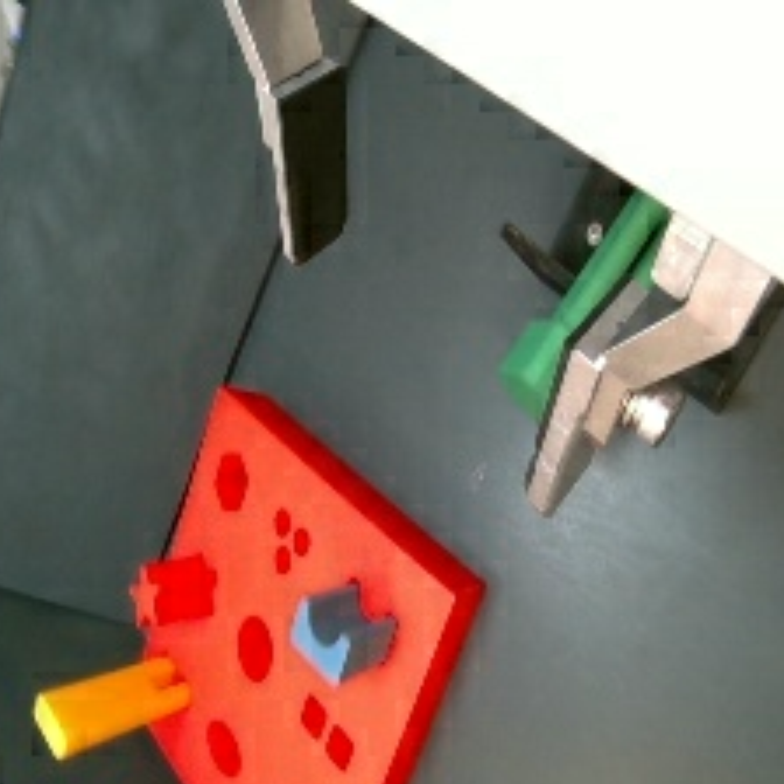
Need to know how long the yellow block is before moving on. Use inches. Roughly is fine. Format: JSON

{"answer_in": 4}

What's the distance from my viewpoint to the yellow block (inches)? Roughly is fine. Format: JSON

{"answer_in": 15}

